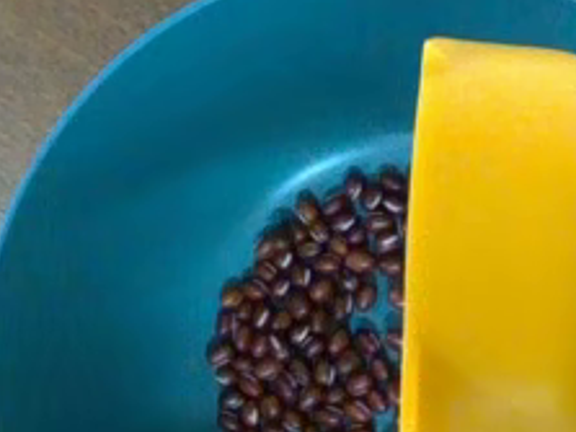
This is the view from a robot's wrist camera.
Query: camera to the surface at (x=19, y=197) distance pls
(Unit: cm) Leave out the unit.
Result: 19.4
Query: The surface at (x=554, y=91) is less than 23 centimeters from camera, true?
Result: yep
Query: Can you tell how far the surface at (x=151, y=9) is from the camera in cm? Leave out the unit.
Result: 32.0
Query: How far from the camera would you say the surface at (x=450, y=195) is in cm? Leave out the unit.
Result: 10.3
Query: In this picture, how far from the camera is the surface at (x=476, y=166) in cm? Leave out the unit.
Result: 10.4
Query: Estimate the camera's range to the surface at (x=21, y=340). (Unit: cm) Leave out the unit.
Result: 19.7
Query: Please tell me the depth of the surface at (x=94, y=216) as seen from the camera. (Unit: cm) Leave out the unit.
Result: 20.9
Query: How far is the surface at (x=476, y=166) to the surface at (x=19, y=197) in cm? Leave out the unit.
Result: 12.1
